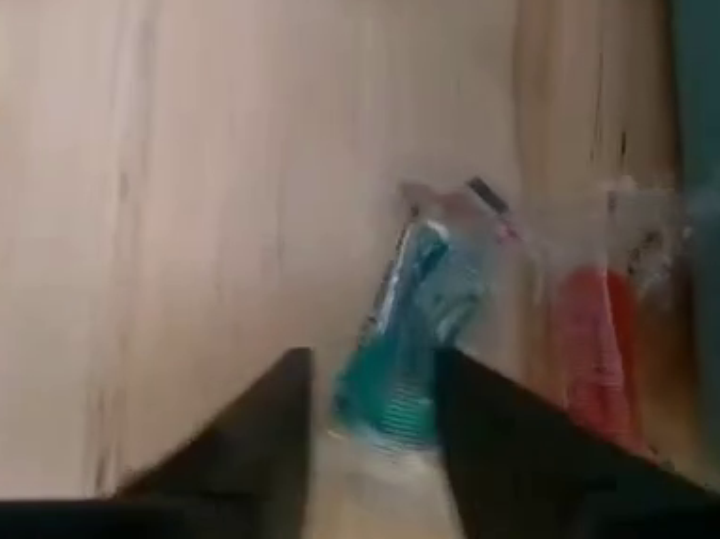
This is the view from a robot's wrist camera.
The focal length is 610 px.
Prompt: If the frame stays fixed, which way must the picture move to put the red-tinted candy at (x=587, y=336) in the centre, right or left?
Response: left

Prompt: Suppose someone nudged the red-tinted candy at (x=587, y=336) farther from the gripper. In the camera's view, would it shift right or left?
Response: right

